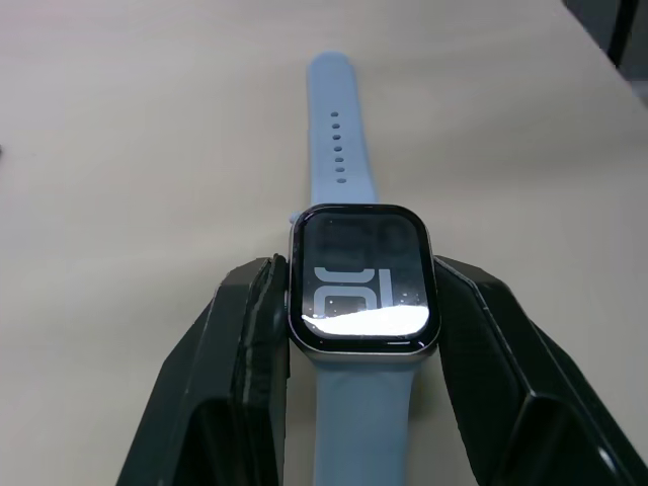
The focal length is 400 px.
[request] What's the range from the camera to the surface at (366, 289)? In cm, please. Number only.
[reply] 8.8
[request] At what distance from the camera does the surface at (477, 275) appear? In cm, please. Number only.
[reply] 8.1
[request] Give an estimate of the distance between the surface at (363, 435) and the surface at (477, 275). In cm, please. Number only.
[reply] 4.1
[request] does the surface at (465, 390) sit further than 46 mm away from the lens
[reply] yes
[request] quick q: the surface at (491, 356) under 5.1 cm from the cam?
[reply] no
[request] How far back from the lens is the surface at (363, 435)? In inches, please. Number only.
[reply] 3.2
